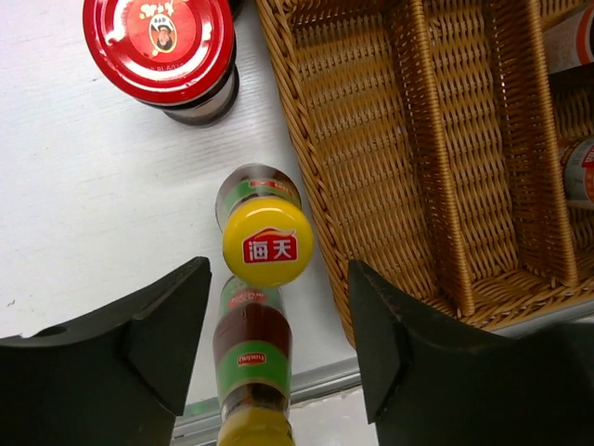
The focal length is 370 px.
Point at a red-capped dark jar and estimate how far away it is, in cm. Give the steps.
Position in the image: (165, 51)
Opposite edges: (96, 62), (234, 62)
Size in pixels = 234 − 96 = 138 px
Real size ≈ 6.1 cm
Depth = focal length × real size ÷ size in pixels = 370 × 6.1 ÷ 138 = 16.4 cm
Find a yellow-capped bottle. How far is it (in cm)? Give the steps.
Position in the image: (266, 229)
Opposite edges: (223, 240), (301, 210)
Size in pixels = √((301 − 223)² + (240 − 210)²) = 84 px
Real size ≈ 2.9 cm
Depth = focal length × real size ÷ size in pixels = 370 × 2.9 ÷ 84 = 12.8 cm
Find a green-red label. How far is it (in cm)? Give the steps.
Position in the image: (254, 361)
Opposite edges: (216, 374), (290, 367)
Size in pixels = √((290 − 216)² + (374 − 367)²) = 74 px
Real size ≈ 3.9 cm
Depth = focal length × real size ÷ size in pixels = 370 × 3.9 ÷ 74 = 19.5 cm
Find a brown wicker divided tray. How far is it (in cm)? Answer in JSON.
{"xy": [418, 104], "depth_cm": 27.8}
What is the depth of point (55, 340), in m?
0.07
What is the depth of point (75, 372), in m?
0.06
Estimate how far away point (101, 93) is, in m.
0.28
